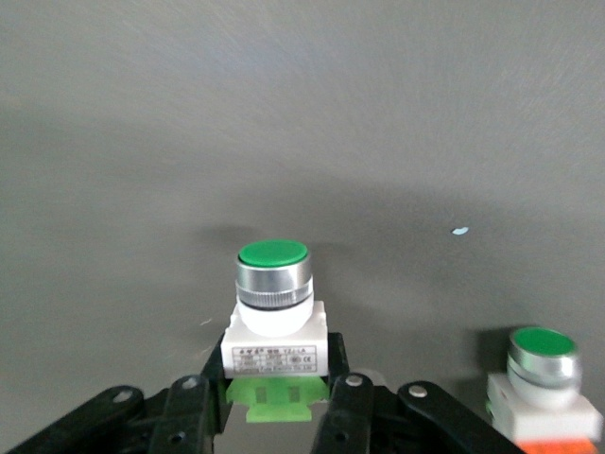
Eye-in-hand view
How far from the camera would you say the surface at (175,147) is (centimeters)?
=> ~16.0 cm
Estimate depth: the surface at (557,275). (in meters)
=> ~0.172 m
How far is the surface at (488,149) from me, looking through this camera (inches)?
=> ~6.1 in
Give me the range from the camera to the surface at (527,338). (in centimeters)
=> ~16.7 cm
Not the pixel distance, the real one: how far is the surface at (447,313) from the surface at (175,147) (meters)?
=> ~0.150 m
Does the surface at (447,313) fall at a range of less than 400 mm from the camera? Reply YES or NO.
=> YES
